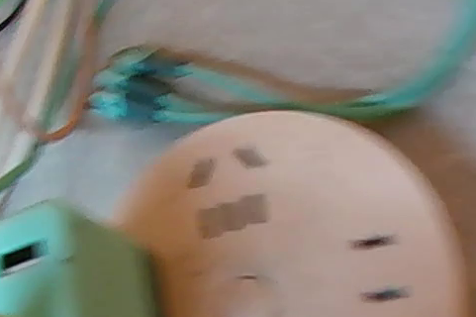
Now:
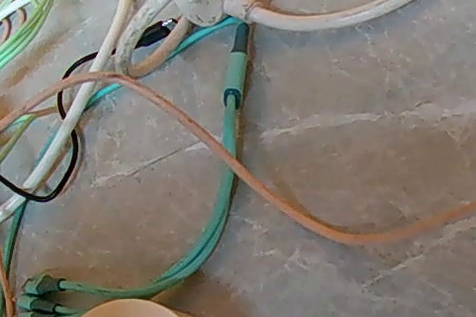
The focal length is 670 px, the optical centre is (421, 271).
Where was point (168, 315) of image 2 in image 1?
[388, 156]
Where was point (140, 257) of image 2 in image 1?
[310, 67]
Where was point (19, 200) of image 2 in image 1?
out of view
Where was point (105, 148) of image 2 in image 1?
out of view
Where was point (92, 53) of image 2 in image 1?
out of view
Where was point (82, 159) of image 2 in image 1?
out of view
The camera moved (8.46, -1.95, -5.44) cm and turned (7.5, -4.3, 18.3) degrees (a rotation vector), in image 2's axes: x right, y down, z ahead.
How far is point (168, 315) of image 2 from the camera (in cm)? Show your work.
Same point in image 1: (388, 156)
Lens distortion: too large to triangulate
Estimated depth ~ 21.3 cm
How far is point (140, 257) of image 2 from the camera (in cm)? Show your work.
Same point in image 1: (310, 67)
Lens distortion: too large to triangulate
Estimated depth ~ 26.1 cm
